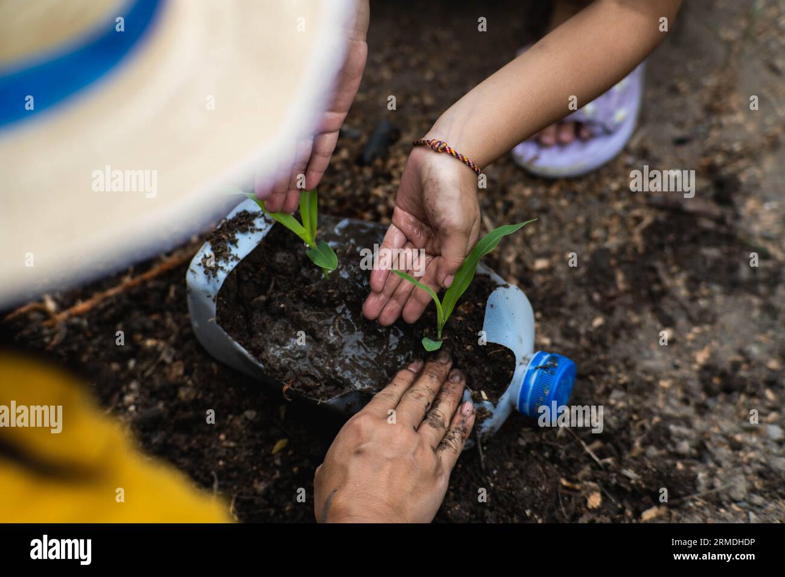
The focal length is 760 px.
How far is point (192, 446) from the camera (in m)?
0.574
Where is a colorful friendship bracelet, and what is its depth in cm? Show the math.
Pixel: (448, 150)
Edge pixels: (420, 138), (482, 170)
Apparent size = √((482 - 420)² + (170 - 138)²) = 70 px
Real size ≈ 4.8 cm
Distance from the camera = focal length · real size / apparent size = 760 · 4.8 / 70 = 52.1 cm
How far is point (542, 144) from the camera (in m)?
0.734
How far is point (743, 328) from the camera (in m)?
0.634
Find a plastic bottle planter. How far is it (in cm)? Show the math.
Pixel: (497, 329)
Edge pixels: (189, 288), (572, 376)
Apparent size = √((572 - 189)² + (376 - 288)²) = 393 px
Real size ≈ 27.7 cm
Distance from the camera = focal length · real size / apparent size = 760 · 27.7 / 393 = 53.6 cm
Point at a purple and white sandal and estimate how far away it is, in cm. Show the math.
Pixel: (603, 130)
Edge pixels: (532, 174), (642, 92)
Apparent size = √((642 - 532)² + (174 - 92)²) = 137 px
Real size ≈ 13.2 cm
Distance from the camera = focal length · real size / apparent size = 760 · 13.2 / 137 = 73.2 cm
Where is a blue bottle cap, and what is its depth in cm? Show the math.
Pixel: (546, 383)
Edge pixels: (523, 413), (565, 357)
Apparent size = √((565 - 523)² + (413 - 357)²) = 70 px
Real size ≈ 4.8 cm
Distance from the camera = focal length · real size / apparent size = 760 · 4.8 / 70 = 52.1 cm
